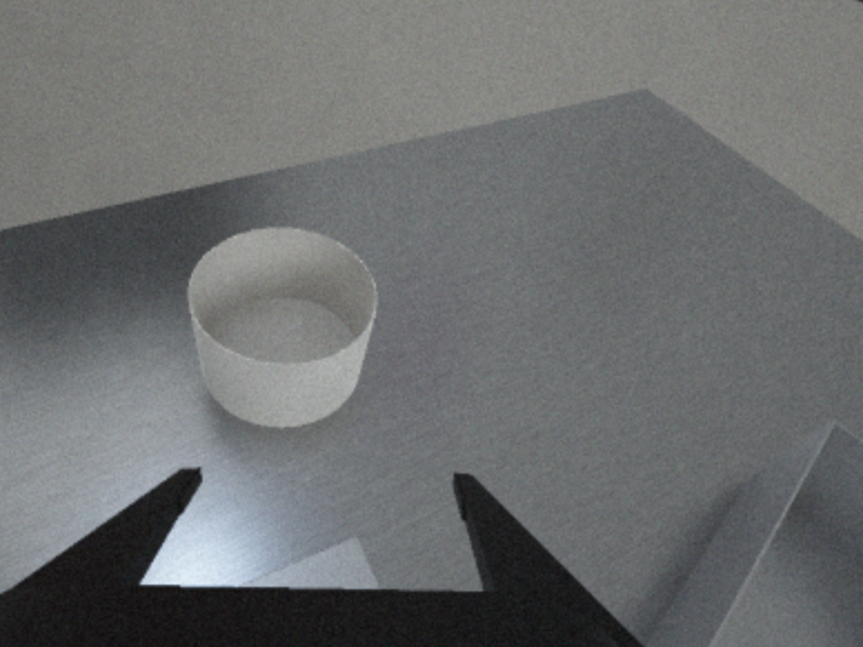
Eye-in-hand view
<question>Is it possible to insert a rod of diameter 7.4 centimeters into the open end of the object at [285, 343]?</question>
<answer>yep</answer>
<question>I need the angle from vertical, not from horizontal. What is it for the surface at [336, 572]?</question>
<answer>~90 deg</answer>
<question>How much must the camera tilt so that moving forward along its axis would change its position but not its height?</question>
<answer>~48 deg</answer>
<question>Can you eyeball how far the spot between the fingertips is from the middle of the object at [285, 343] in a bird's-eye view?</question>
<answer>~21.4 centimeters</answer>
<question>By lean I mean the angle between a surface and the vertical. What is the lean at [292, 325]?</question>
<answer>~90 deg</answer>
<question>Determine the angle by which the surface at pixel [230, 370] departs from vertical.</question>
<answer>~1 deg</answer>
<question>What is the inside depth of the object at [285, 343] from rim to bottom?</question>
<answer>~7.5 centimeters</answer>
